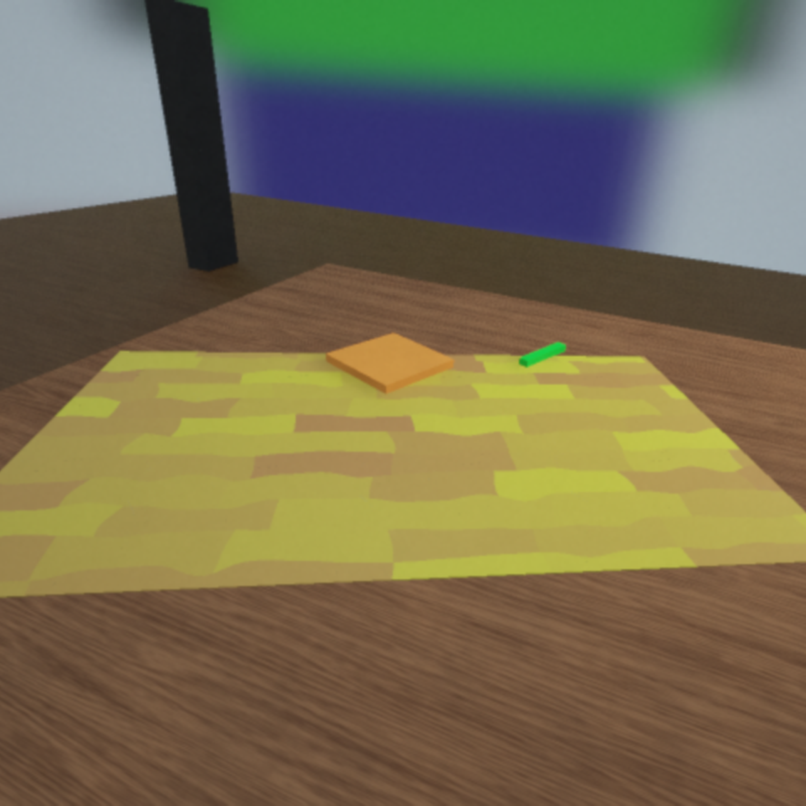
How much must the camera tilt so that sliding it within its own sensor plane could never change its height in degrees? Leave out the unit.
61
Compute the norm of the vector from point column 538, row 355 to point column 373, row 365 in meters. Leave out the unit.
0.188
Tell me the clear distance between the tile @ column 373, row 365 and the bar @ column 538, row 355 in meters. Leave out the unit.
0.076
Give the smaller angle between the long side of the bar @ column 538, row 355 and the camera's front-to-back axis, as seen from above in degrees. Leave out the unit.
48
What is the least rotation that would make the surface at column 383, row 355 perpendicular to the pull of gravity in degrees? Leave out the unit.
0
